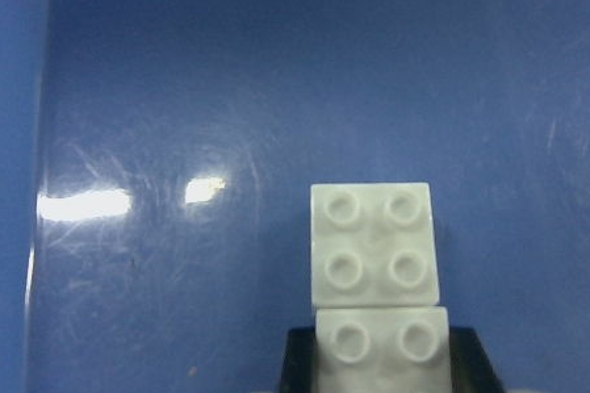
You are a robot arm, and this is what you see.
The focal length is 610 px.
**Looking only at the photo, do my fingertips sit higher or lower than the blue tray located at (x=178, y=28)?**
lower

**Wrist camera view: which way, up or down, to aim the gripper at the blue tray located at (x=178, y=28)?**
up

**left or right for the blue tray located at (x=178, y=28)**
left

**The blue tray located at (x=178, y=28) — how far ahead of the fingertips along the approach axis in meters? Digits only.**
0.055

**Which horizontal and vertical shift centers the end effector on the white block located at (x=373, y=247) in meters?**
0.002 left and 0.032 up

